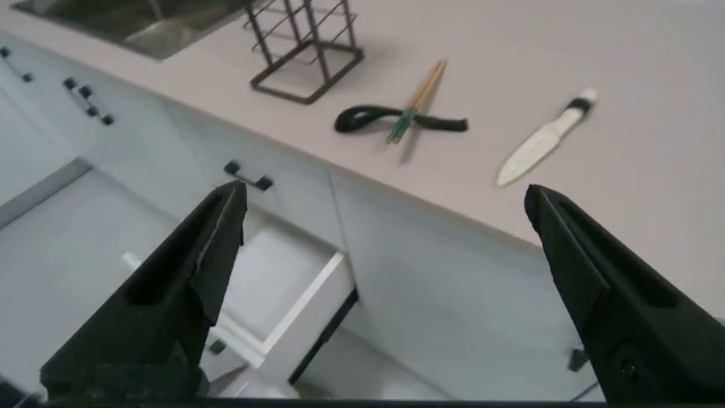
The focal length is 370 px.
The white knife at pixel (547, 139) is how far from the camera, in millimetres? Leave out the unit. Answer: 445
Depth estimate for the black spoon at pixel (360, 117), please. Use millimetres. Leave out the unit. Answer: 468
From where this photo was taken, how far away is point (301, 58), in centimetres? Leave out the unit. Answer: 62.2
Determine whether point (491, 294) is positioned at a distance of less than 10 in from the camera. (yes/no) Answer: no
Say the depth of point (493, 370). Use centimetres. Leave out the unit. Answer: 67.6
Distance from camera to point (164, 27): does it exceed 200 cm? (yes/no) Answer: no
